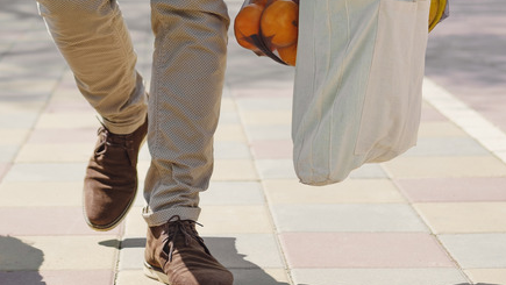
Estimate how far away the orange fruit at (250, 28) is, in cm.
339.5
